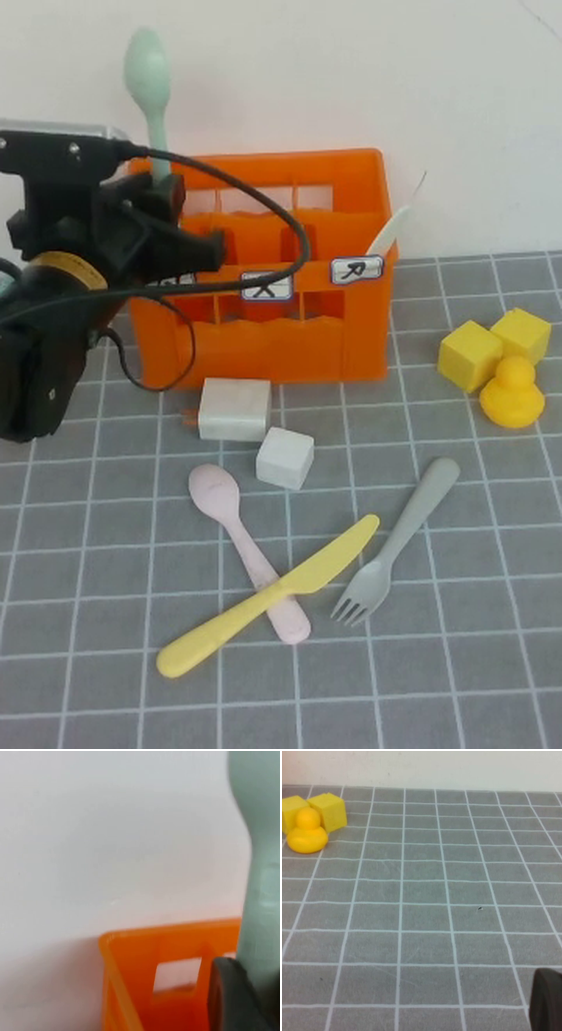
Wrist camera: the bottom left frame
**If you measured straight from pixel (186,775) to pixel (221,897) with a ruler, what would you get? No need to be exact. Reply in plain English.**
Close to 0.12 m.

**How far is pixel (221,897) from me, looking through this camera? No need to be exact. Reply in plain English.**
Estimated at 0.33 m.

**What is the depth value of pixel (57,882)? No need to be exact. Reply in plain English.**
0.27 m from the camera.

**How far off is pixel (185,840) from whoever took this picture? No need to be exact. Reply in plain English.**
Looks like 0.29 m.

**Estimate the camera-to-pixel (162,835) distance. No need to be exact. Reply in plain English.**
Roughly 0.28 m from the viewpoint.

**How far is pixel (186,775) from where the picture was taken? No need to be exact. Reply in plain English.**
Around 0.27 m.

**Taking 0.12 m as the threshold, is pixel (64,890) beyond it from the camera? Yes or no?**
yes

